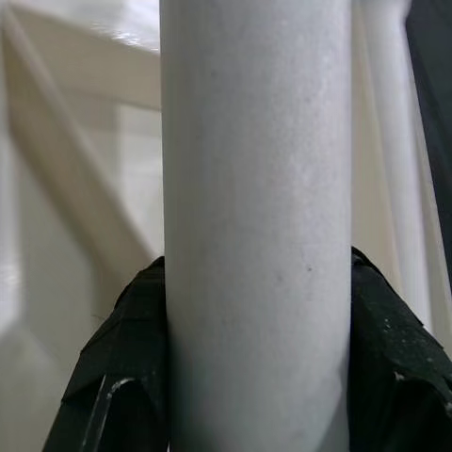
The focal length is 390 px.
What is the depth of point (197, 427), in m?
0.065
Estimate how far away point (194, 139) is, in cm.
6.1
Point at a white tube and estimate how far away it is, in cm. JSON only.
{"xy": [258, 84], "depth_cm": 5.8}
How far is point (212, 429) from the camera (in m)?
0.063
